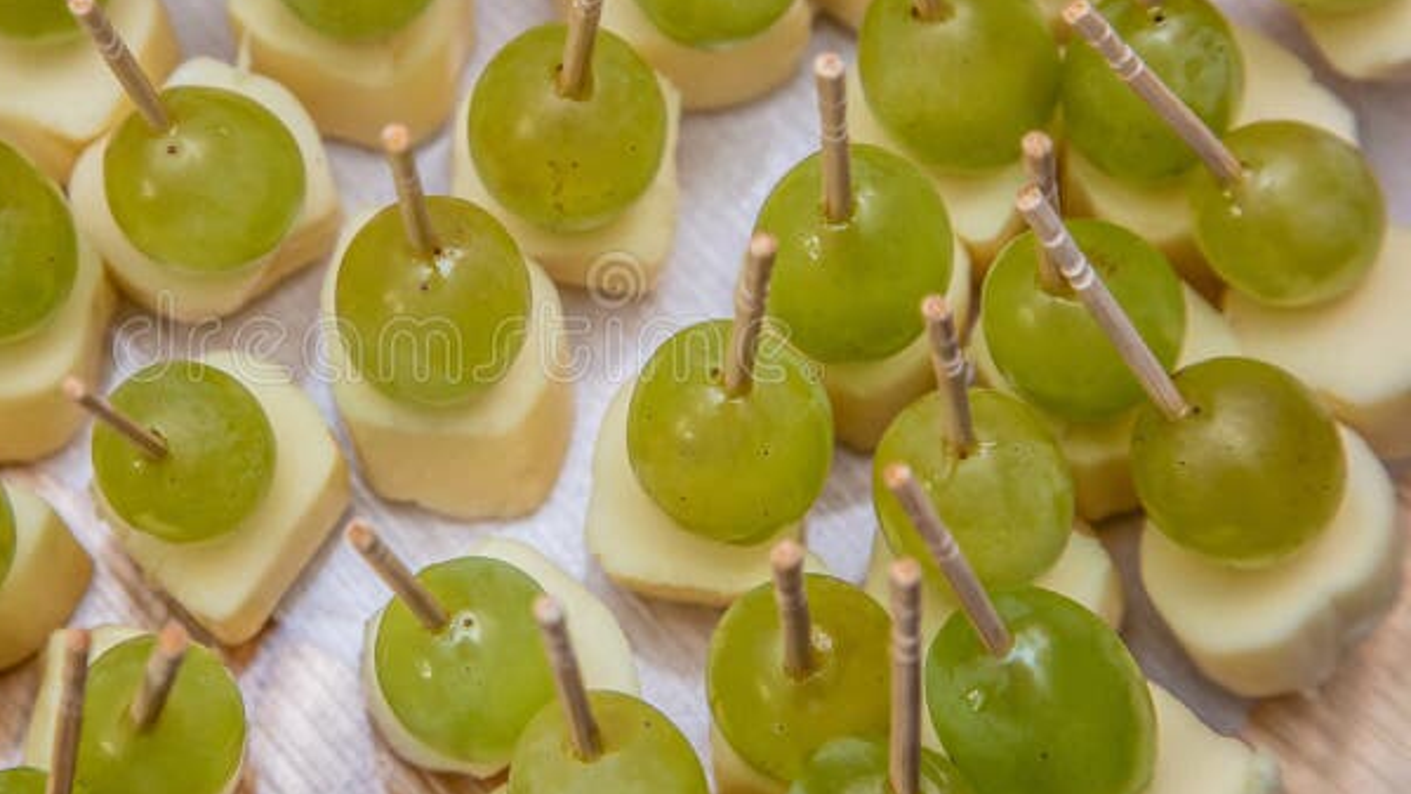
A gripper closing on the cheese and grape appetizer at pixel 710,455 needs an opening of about 1 in.
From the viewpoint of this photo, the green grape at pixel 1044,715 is 16 in away.
